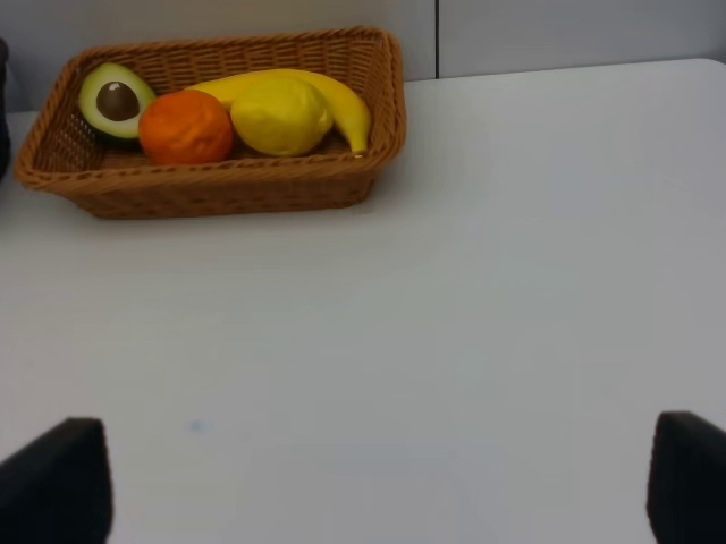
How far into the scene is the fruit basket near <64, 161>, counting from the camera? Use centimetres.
56.3
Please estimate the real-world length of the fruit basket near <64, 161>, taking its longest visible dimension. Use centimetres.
29.7
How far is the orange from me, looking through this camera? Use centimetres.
53.8
